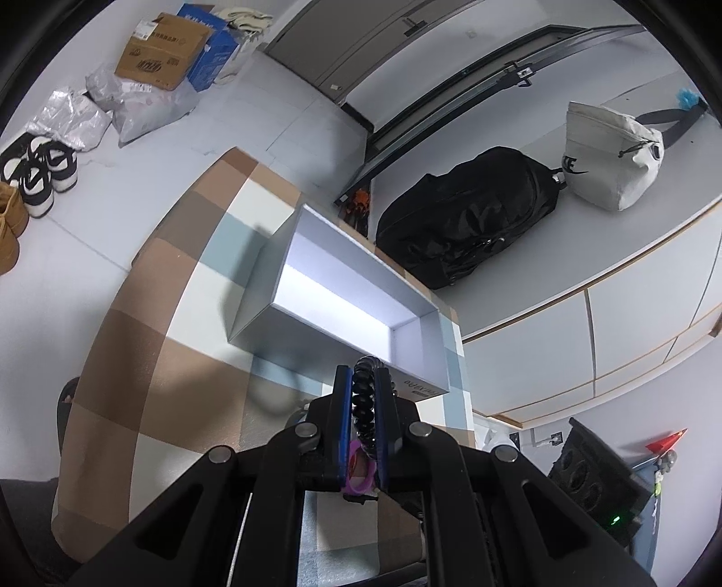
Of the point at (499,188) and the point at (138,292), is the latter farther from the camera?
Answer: no
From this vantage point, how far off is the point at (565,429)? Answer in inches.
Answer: approximately 53 in
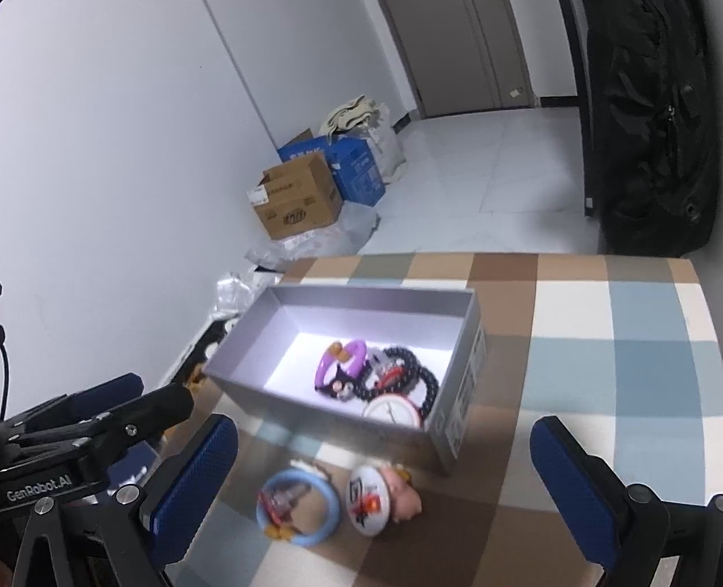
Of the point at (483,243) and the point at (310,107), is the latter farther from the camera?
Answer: yes
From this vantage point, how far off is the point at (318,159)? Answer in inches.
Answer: approximately 45 in
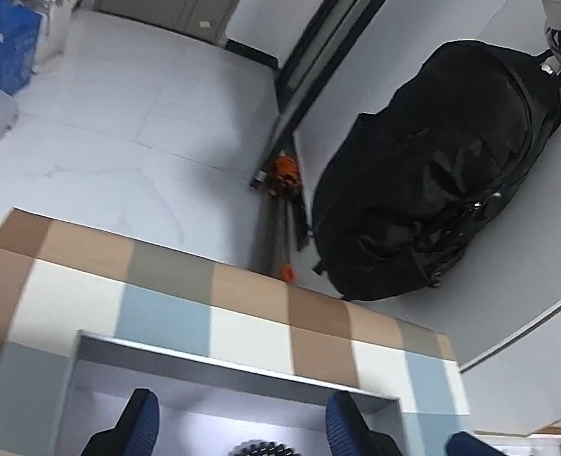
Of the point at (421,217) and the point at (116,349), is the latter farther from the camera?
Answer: no
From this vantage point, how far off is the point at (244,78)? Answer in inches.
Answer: approximately 75 in
